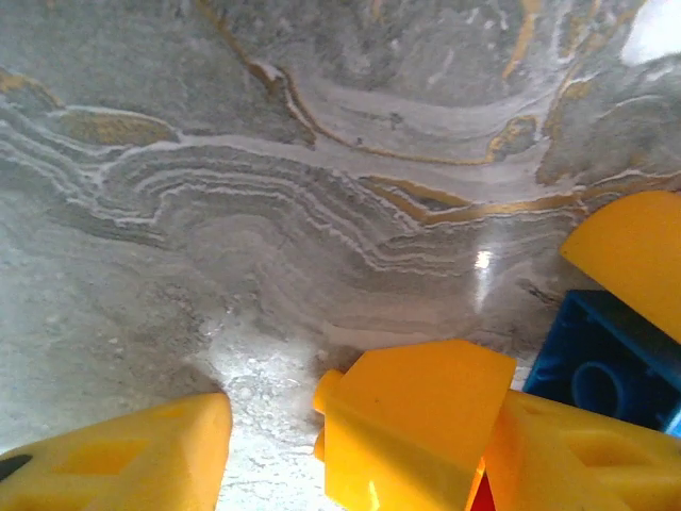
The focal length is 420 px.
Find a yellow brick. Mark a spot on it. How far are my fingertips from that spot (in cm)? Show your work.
Where the fingertips would meet: pixel (351, 413), depth ≈ 9.3 cm
Yellow brick: pixel (415, 427), depth ≈ 7.5 cm
Ahead = object depth - fingertip depth = 7.5 - 9.3 = -1.8 cm
Right of the fingertips ≈ 1.1 cm
Down from the fingertips ≈ -0.4 cm
Straight-line distance = √(ahead² + right² + down²) = √((-1.8)² + 1.1² + (-0.4)²) = 2.1 cm
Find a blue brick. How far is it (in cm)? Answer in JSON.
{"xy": [605, 361], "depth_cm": 8.1}
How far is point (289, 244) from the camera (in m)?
0.076
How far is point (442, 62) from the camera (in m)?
0.066
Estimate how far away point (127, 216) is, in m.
0.068
